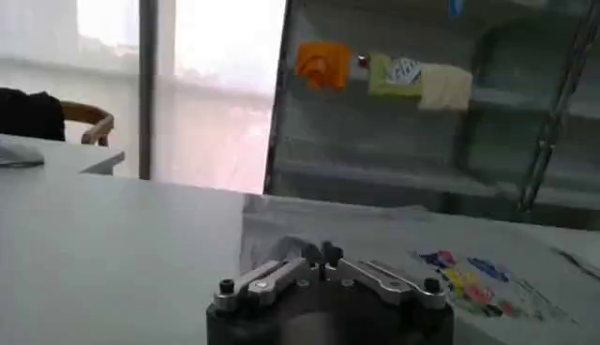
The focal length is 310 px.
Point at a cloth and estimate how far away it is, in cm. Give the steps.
Location: (323, 56)
Edges: (296, 63), (349, 66)
Apparent size = sqrt((349 - 296)**2 + (66 - 63)**2) = 53 px
True size ~ 18.1 cm
Depth = focal length * true size / apparent size = 310 * 18.1 / 53 = 105.9 cm
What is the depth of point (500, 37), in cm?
133.8
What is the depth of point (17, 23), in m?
1.537
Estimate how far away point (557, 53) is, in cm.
105.8
